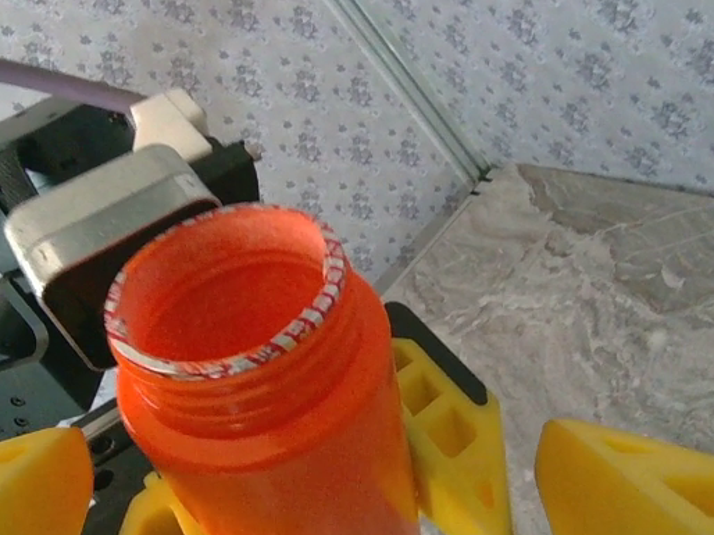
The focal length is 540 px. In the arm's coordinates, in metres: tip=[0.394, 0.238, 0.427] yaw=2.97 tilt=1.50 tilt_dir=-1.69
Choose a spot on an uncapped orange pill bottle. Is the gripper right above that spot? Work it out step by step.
Uncapped orange pill bottle: pixel (263, 424)
Where the gripper would land: (361, 490)
Offset right in the image ≈ 0.007 m (measured in the arm's xy plane; from this camera angle, the point appears left of the landing spot)
Offset up in the image ≈ -0.012 m (measured in the arm's xy plane; from this camera angle, the point appears above the landing spot)
Image right, in the arm's axes = (cos(yaw), sin(yaw)) = (cos(2.97), sin(2.97)) = (-0.985, 0.171)
Image up, in the arm's axes = (-sin(yaw), cos(yaw)) = (-0.171, -0.985)
Move = offset right × image right + offset up × image up = 0.007 × (-0.985, 0.171) + (-0.012) × (-0.171, -0.985) = (-0.005, 0.013) m
Goal = tip + move = (0.394, 0.238) + (-0.005, 0.013) = (0.389, 0.251) m
Distance to move = √((-0.005)² + 0.013²) = 0.014 m
Lined up (within 0.02 m)? 0.014 < 0.02, so yes
